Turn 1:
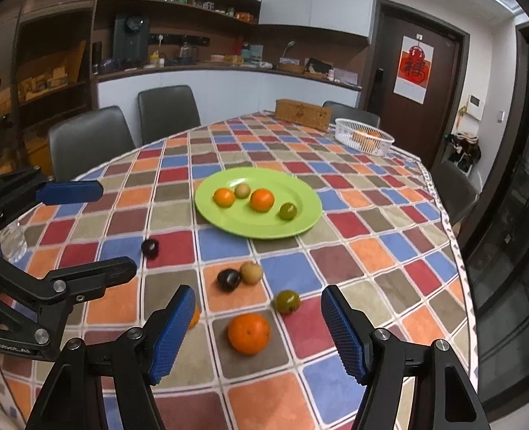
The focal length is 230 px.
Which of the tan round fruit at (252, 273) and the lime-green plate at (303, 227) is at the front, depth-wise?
the tan round fruit
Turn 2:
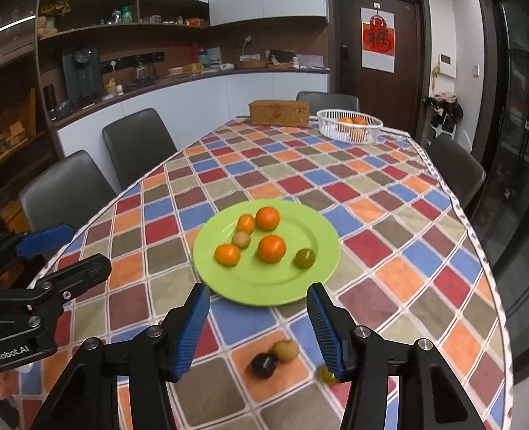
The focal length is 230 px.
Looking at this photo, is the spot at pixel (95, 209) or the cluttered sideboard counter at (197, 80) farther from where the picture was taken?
the cluttered sideboard counter at (197, 80)
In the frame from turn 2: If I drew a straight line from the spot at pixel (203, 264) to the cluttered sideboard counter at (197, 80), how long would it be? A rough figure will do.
1605 millimetres
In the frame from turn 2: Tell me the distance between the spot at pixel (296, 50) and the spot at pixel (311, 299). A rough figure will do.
2258 millimetres
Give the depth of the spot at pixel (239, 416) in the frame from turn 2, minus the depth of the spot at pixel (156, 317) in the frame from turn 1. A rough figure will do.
76 millimetres
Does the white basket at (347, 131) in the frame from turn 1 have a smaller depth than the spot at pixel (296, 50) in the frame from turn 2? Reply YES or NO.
YES
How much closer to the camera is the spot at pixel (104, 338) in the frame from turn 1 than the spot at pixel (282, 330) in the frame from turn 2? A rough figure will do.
70 millimetres
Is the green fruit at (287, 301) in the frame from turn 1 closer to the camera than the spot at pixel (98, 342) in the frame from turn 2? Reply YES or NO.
NO
